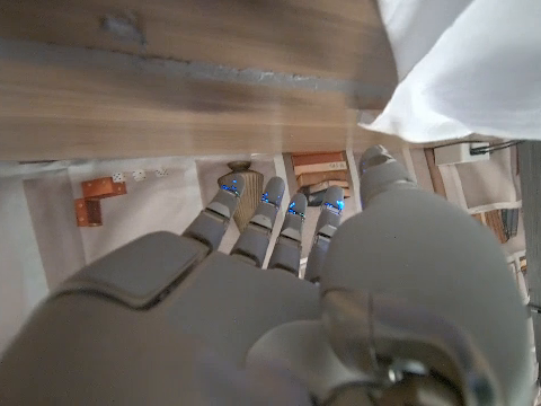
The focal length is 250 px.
1. Estimate the true distance between pixel 173,171 and pixel 28,243. (Unit: millimeters) Digits only.
177
2. camera to pixel 173,171 distance pls
(Unit: millimeters) Digits only.
381
3. Which has the larger depth value, pixel 520,236 or pixel 97,138?
pixel 520,236
4. What's the depth to pixel 28,243 in millimeters? Digits only.
327
5. Between pixel 50,142 and pixel 124,232, what's closest to the camera?
pixel 50,142
